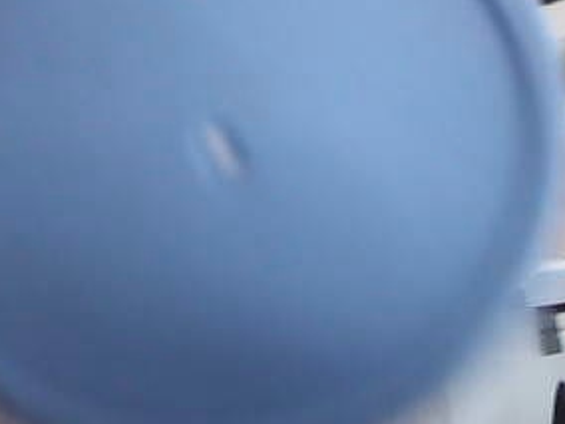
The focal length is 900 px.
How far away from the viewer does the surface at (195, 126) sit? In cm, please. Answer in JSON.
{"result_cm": 11.9}
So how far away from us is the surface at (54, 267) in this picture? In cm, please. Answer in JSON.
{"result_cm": 11.3}
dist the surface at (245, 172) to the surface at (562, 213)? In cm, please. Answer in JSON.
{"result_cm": 4.4}
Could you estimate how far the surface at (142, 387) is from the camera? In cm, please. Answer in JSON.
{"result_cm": 11.1}
